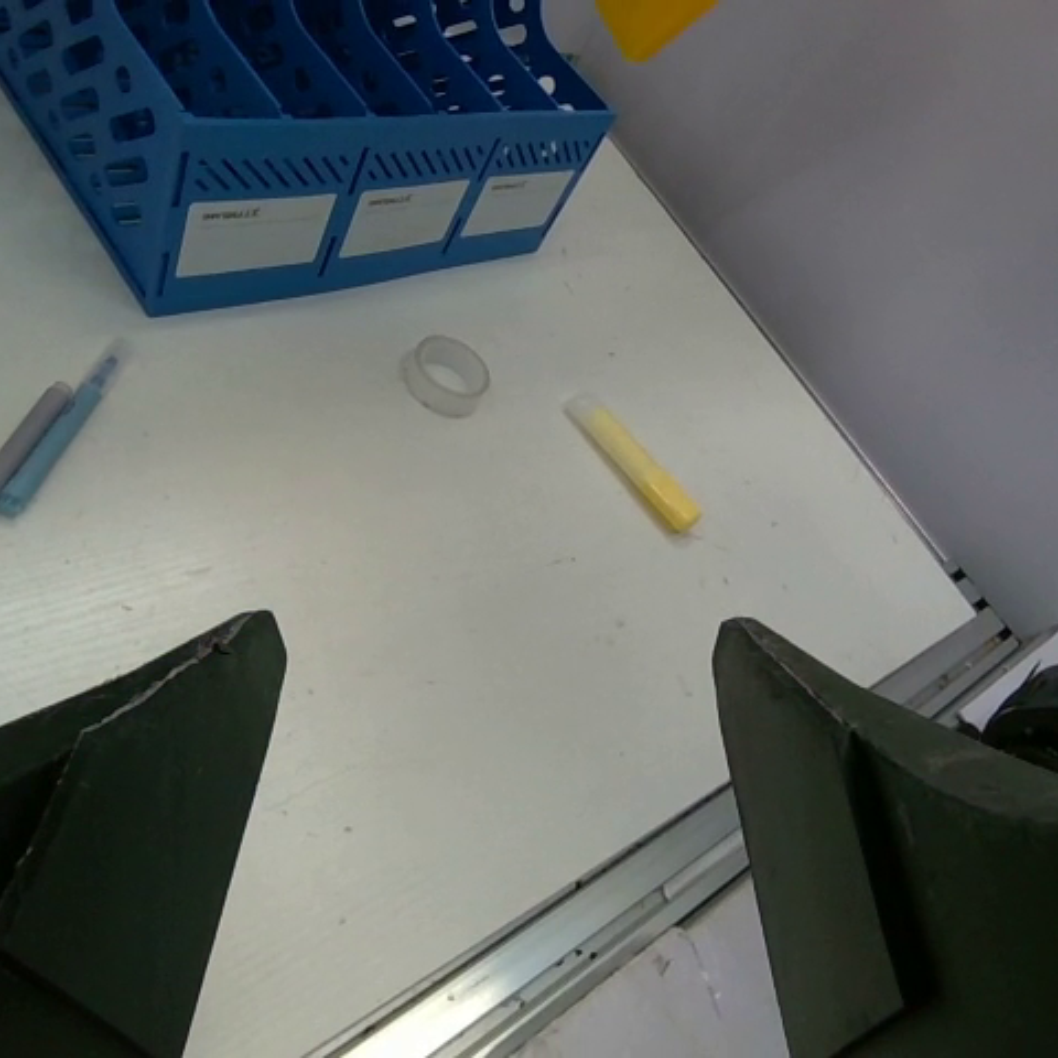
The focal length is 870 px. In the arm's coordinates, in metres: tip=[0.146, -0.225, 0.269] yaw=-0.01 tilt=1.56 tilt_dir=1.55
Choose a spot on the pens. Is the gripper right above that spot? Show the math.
Pens: pixel (25, 452)
Where the gripper would land: (202, 949)
Error right in the picture ≈ -0.129 m
Error up in the picture ≈ 0.197 m
Picture right, in the arm's axes = (cos(yaw), sin(yaw)) = (cos(-0.01), sin(-0.01)) = (1.000, -0.010)
Picture up, in the arm's axes = (-sin(yaw), cos(yaw)) = (0.010, 1.000)
Move = error right × picture right + error up × picture up = -0.129 × (1.000, -0.010) + 0.197 × (0.010, 1.000) = (-0.127, 0.198) m
Target = tip + move = (0.146, -0.225) + (-0.127, 0.198) = (0.019, -0.027) m
Distance to move = √((-0.127)² + 0.198²) = 0.235 m
Lined up (within 0.02 m)? 0.235 ≥ 0.02, so no
